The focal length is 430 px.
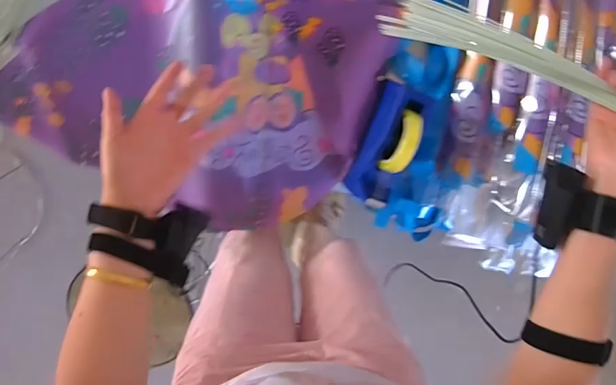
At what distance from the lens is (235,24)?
24.98 inches

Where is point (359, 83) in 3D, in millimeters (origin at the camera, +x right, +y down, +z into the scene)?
(86, -179, 695)

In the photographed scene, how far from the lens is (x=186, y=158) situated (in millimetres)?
423

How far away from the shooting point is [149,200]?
389 mm

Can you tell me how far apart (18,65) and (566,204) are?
82.8 cm

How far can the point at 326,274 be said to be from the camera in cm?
69.3

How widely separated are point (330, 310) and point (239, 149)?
0.301 metres

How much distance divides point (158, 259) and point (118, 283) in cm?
4.9

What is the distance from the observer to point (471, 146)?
724 millimetres

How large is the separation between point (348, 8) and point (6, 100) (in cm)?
63.9

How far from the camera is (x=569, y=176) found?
0.323 meters

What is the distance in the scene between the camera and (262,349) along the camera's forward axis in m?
0.548

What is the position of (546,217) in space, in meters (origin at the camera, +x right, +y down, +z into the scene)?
(0.212, 0.022, 0.341)

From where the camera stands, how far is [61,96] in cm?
65.7

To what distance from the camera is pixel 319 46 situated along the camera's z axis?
0.689 m

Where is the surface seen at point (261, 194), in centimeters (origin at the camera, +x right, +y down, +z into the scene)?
(-8.2, 0.3, 76.2)
